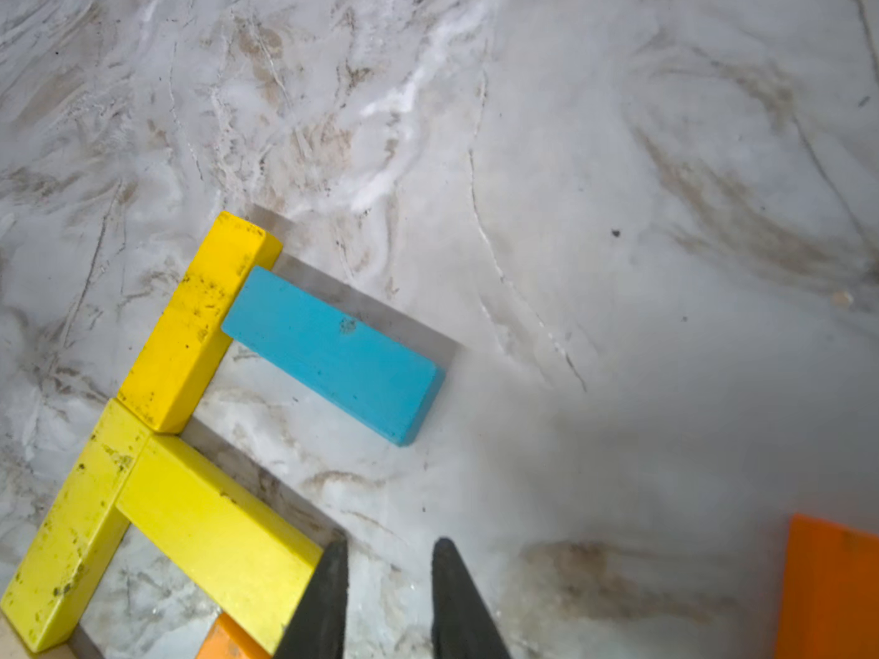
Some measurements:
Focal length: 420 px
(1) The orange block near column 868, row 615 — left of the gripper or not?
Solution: No
